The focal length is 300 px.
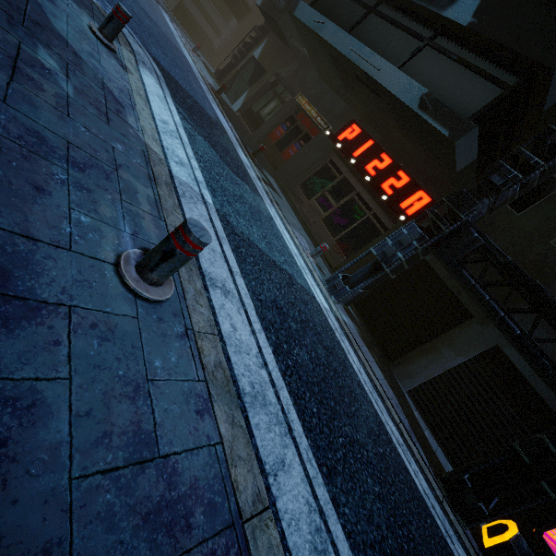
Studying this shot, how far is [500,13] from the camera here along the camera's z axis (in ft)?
20.3

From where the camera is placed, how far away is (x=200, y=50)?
22.9 meters

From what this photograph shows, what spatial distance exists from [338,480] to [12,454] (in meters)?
2.59

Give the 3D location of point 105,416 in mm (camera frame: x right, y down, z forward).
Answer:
(-832, 666, 1458)

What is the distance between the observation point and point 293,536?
2000mm

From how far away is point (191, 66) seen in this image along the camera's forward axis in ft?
39.7

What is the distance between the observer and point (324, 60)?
1048 cm

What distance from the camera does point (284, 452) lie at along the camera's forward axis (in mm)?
2389

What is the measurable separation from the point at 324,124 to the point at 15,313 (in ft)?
41.6

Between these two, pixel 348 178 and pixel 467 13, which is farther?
pixel 348 178

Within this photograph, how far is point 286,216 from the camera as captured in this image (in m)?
8.96

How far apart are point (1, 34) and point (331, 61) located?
9.81 m

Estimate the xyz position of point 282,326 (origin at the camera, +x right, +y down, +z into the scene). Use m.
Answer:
(0.06, 0.63, 3.85)

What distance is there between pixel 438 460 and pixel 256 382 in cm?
588

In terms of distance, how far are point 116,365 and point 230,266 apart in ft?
6.84

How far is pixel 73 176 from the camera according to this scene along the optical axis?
7.48 feet

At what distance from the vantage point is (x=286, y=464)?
2323 mm

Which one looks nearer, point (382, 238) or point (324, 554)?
point (324, 554)

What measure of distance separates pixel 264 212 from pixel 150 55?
467 centimetres

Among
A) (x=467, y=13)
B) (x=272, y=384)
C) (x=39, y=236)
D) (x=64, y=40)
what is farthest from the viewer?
(x=467, y=13)

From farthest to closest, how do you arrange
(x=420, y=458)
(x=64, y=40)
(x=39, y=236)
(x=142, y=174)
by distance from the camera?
(x=420, y=458)
(x=64, y=40)
(x=142, y=174)
(x=39, y=236)

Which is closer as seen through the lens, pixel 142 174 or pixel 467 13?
pixel 142 174

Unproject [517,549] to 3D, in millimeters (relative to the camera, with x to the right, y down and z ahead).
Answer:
(3810, 4298, 4697)
